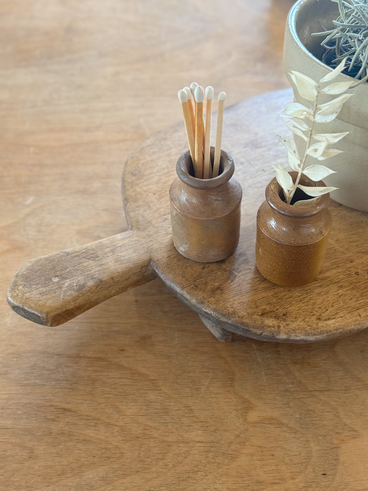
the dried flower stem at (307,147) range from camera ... 41.9 centimeters
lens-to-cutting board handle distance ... 47.6 centimeters
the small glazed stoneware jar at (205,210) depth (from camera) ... 45.0 centimeters
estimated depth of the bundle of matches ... 43.1 centimeters
